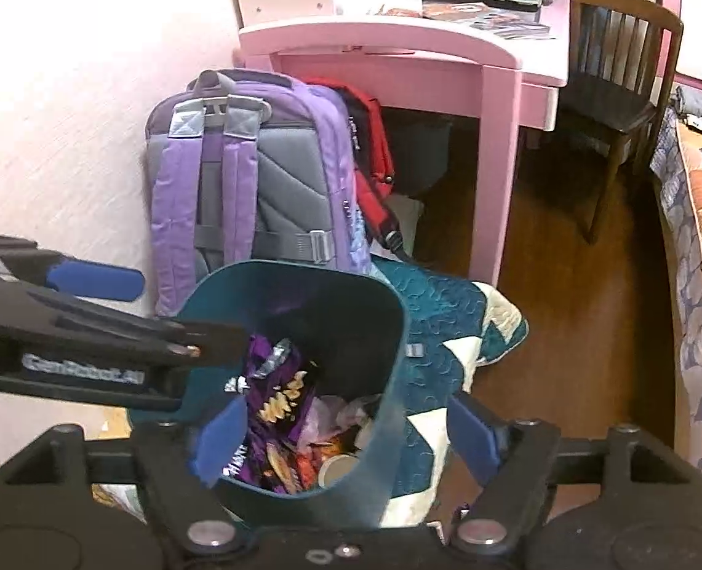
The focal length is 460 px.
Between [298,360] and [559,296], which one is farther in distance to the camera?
[559,296]

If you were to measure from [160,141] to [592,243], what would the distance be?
4.227 ft

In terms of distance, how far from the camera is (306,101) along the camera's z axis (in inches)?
20.02

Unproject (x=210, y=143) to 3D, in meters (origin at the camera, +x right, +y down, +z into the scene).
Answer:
(-0.179, -0.181, 0.545)

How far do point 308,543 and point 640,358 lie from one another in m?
1.25

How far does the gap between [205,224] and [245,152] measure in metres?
0.14

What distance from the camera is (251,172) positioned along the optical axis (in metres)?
0.53

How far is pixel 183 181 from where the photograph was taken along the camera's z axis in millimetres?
553

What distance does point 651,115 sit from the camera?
115.5 centimetres

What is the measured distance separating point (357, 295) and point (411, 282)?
0.36 m

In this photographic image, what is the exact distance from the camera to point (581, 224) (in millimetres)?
1395

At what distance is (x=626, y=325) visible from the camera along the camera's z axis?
1.10 metres

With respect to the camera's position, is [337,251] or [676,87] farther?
[676,87]

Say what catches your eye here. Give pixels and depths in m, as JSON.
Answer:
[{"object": "teal quilt", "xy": [451, 318], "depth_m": 0.726}]

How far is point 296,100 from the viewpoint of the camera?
0.51 metres

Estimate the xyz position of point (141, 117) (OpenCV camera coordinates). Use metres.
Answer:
(-0.317, -0.254, 0.608)

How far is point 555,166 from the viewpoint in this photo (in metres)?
1.64

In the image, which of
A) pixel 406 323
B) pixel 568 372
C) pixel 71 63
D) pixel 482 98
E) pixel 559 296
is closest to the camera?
pixel 406 323
